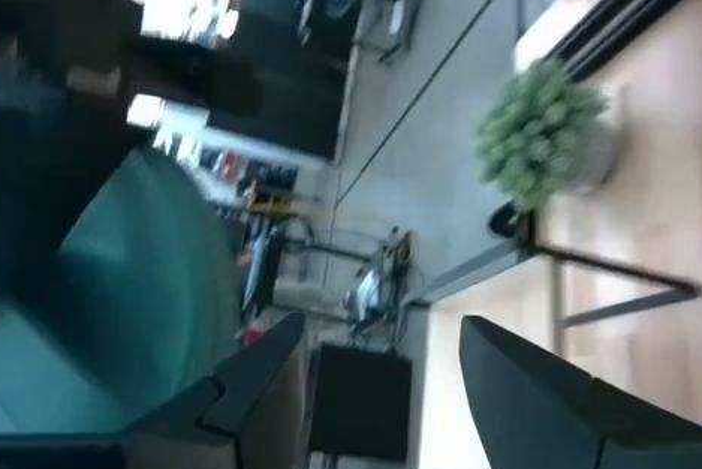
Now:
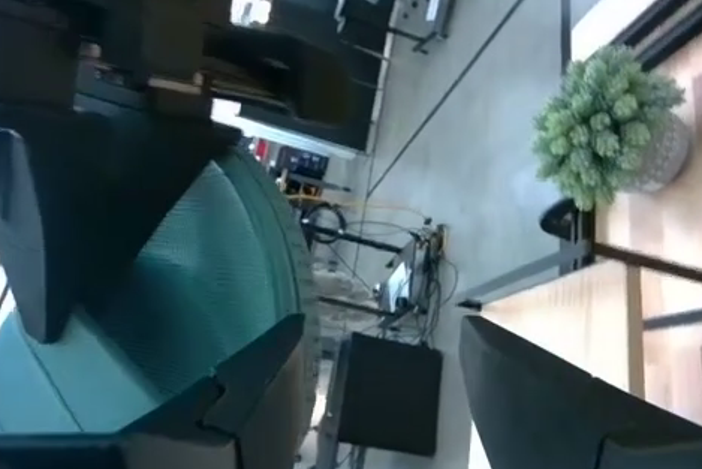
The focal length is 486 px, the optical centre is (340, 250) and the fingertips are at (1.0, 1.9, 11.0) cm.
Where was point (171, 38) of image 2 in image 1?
[85, 32]
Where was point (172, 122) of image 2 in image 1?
[90, 114]
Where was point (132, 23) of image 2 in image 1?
[47, 19]
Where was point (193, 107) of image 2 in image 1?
[110, 102]
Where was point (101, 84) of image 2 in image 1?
[21, 82]
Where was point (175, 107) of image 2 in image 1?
[93, 102]
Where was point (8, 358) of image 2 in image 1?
out of view
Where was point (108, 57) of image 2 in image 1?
[25, 50]
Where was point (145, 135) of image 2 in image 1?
[66, 127]
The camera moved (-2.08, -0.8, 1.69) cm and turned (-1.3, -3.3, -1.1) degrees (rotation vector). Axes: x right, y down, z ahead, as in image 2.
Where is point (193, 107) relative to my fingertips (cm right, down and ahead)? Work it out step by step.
In image 1: (110, 102)
Lens distortion: small
With the camera's turn undone = (110, 102) rotated by (1.3, 3.3, 1.1) degrees = (145, 90)
Disparity in x = 145 − 193 = -48 px
Pixels from centre = 145 − 340 = -195 px
Depth = (focal length × move right − pixels from centre × move ahead) / disparity = (486 × (-2.08) − (-195) × 1.69) / (-48) = (-1010.88 − (-329.55)) / (-48) = -681.33 / (-48) = 14.2 cm
Right of the camera = (x − centre x) × depth / focal length = (193 − 340) × 14.2 / 486 = -4.3 cm
Down from the camera = (y − centre y) × depth / focal length = (107 − 250) × 14.2 / 486 = -4.2 cm
Offset = (right, down, depth) − fingertips = (-4.3, -4.2, 14.2) − (1.0, 1.9, 11.0) = (-5.3, -6.1, 3.2) cm
Would closing now pinch that exact spot? no
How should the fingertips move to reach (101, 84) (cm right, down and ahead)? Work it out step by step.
In image 1: (21, 82)
Lens distortion: small
With the camera's turn undone = (21, 82) rotated by (1.3, 3.3, 1.1) degrees = (61, 70)
Disparity in x = 61 − 101 = -40 px
Pixels from centre = 61 − 340 = -279 px
Depth = (focal length × move right − pixels from centre × move ahead) / disparity = (486 × (-2.08) − (-279) × 1.69) / (-40) = (-1010.88 − (-471.51)) / (-40) = -539.37 / (-40) = 13.5 cm
Right of the camera = (x − centre x) × depth / focal length = (101 − 340) × 13.5 / 486 = -6.6 cm
Down from the camera = (y − centre y) × depth / focal length = (84 − 250) × 13.5 / 486 = -4.6 cm
Offset = (right, down, depth) − fingertips = (-6.6, -4.6, 13.5) − (1.0, 1.9, 11.0) = (-7.6, -6.5, 2.5) cm
Would closing now pinch that exact spot? no
